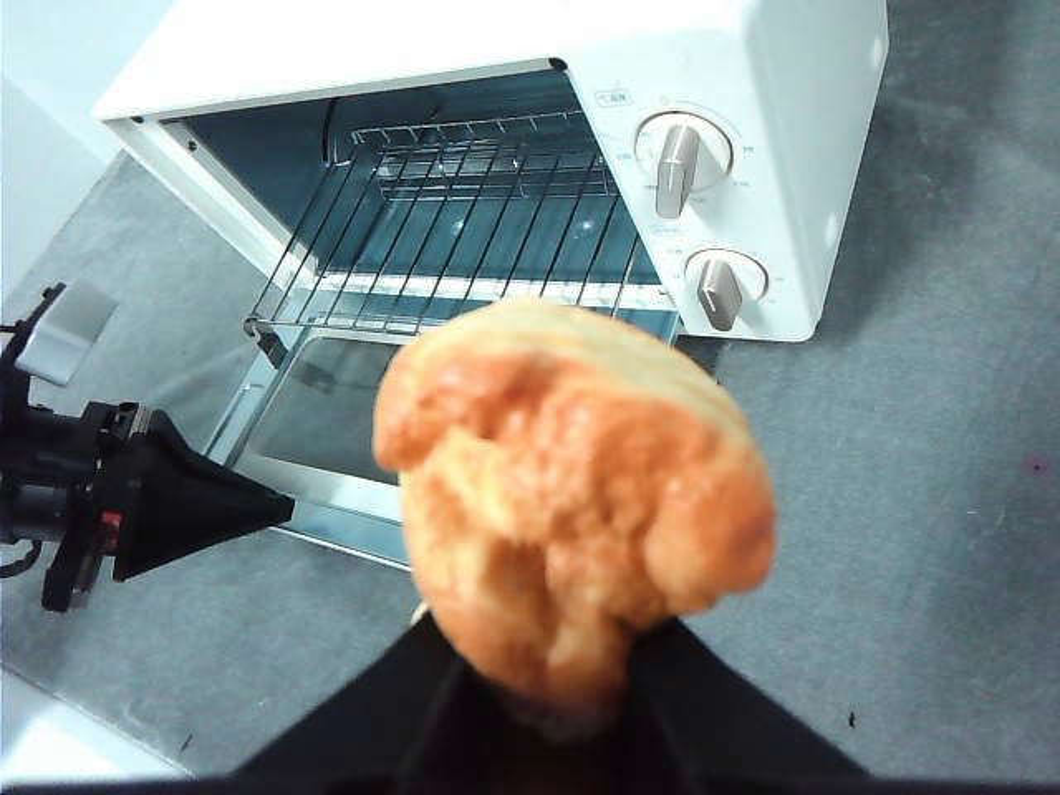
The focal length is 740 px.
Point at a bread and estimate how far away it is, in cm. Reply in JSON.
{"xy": [572, 512], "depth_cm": 7.8}
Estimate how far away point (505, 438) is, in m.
0.08
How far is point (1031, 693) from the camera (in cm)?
27.6
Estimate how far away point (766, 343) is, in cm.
39.5
